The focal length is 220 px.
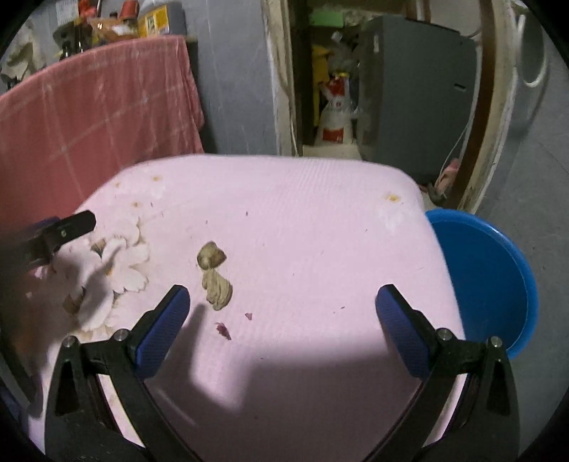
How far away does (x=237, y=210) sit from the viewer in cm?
19.1

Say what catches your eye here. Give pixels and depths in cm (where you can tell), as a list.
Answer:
- pink flowered cloth (302, 220): 16.9 cm
- shells (213, 273): 13.9 cm
- blue plastic basin (490, 277)

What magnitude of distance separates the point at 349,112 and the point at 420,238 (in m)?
1.438

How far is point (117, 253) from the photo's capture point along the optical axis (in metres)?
0.161

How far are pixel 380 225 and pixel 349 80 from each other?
1.487 meters

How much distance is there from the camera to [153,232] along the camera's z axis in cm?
18.2

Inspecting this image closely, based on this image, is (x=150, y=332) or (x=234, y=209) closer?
(x=150, y=332)

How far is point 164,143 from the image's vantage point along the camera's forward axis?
42.7 centimetres

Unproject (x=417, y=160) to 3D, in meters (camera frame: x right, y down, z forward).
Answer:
(0.676, -0.322, 0.890)

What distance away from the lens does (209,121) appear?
0.610 meters

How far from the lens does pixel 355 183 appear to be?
0.198 m

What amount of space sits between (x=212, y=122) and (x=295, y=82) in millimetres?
288

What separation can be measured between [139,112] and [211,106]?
29.0cm

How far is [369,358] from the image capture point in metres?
0.089

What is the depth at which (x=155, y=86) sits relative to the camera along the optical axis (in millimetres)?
345

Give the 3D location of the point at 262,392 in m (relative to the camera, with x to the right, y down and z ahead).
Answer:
(-0.008, 0.080, 0.082)

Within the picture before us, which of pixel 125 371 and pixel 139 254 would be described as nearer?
pixel 125 371
